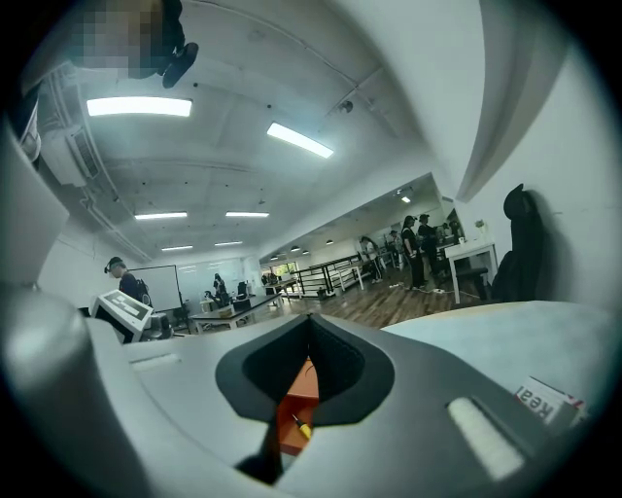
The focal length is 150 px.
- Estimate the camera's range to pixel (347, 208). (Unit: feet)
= 12.4
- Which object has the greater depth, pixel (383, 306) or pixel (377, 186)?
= pixel (377, 186)
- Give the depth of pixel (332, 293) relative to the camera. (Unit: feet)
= 14.1
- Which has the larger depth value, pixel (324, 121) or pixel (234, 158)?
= pixel (234, 158)
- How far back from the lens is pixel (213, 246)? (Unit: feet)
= 17.2
